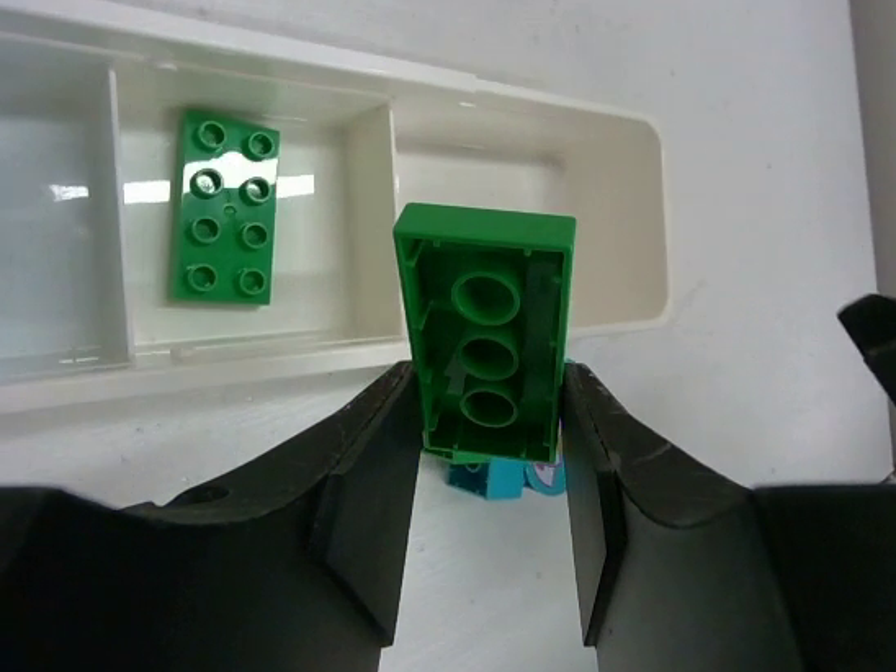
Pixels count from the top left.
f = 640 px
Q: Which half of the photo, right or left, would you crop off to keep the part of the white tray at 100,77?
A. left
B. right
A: B
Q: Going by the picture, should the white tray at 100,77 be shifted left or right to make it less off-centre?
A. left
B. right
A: B
